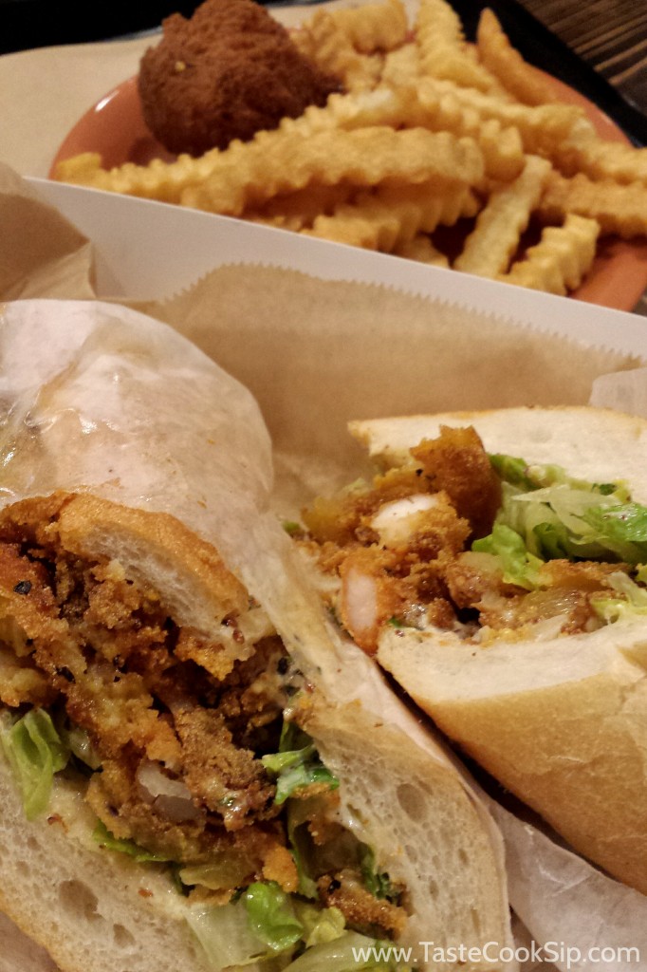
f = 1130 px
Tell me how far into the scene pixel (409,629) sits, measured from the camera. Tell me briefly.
Maybe 176 mm.

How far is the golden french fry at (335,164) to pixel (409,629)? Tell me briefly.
I get 115 mm.

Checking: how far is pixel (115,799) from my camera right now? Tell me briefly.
It's roughly 166 mm from the lens.

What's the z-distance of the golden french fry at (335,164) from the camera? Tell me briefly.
Roughly 244 mm from the viewpoint.

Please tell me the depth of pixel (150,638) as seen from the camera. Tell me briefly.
Its depth is about 163 mm.

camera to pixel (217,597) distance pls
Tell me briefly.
Approximately 161 mm.

